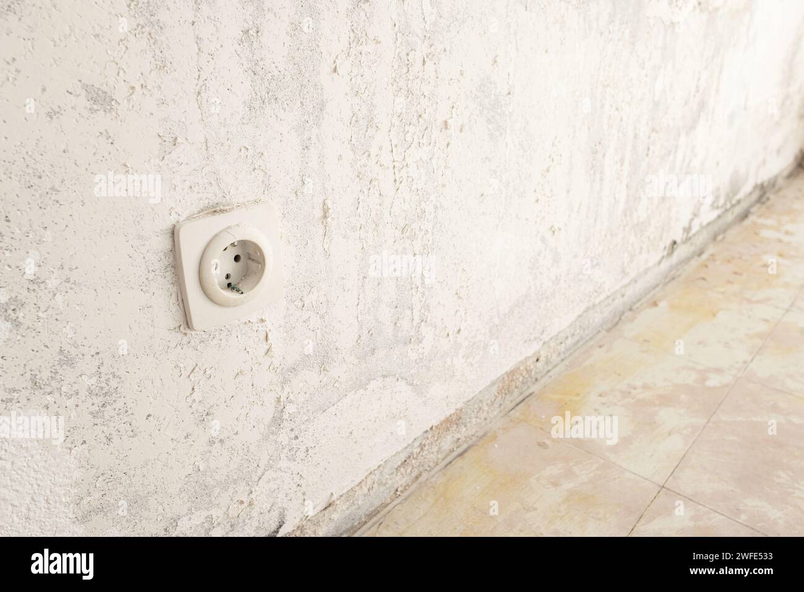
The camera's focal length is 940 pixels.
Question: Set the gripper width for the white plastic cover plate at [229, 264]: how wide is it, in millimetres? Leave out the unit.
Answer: 90

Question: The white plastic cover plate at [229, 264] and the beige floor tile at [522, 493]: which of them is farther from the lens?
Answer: beige floor tile

